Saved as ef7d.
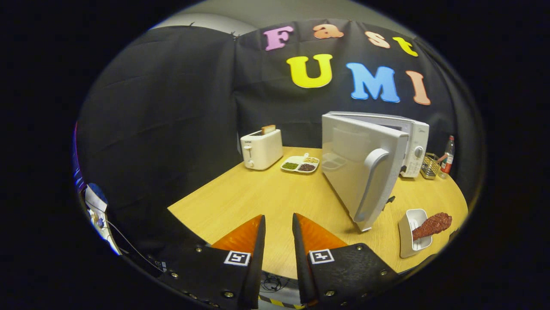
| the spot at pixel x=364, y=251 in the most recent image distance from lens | 2 inches |
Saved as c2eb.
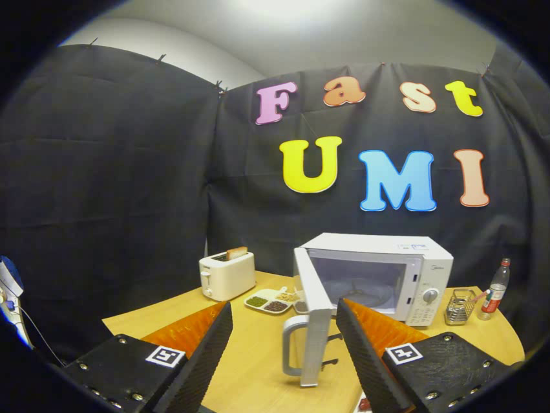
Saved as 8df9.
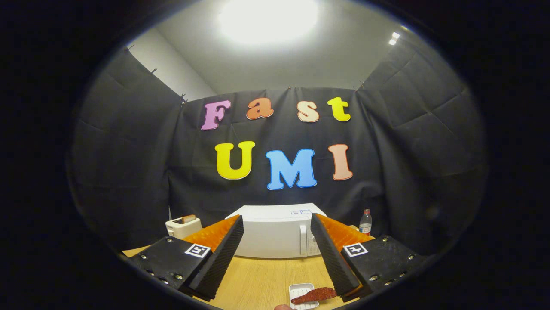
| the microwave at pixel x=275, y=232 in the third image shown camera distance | 17 inches |
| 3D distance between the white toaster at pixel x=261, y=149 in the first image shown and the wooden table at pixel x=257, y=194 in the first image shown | 8 inches |
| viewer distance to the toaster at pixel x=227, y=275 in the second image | 25 inches |
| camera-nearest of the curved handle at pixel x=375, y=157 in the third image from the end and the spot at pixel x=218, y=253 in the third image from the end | the spot at pixel x=218, y=253 in the third image from the end |
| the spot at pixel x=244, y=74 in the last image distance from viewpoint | 83 inches |
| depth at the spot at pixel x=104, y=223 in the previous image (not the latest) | 27 inches |
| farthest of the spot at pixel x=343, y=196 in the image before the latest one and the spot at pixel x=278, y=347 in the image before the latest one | the spot at pixel x=343, y=196 in the image before the latest one |
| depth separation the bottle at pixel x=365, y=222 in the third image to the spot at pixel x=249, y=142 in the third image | 20 inches |
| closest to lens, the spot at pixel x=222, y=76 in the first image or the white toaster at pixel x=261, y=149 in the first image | the white toaster at pixel x=261, y=149 in the first image |
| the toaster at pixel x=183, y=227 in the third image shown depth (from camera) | 18 inches |
